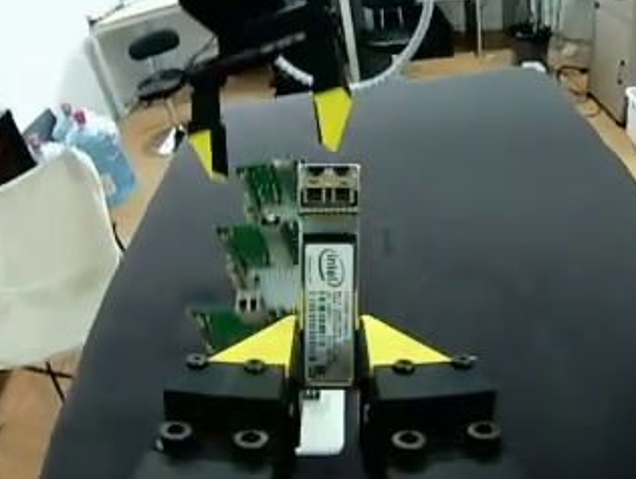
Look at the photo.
Operator: What's the range from the camera to the spot at pixel (360, 19)? Use a full sentence.
Robot: As far as I can tell, the spot at pixel (360, 19) is 2.2 meters from the camera.
Operator: Check: the spot at pixel (313, 53) nearer than 0.1 meters to camera? (yes/no)
Robot: No.
Operator: Please determine whether the spot at pixel (358, 1) is closer to the camera than the spot at pixel (590, 366). (yes/no)
Robot: No.
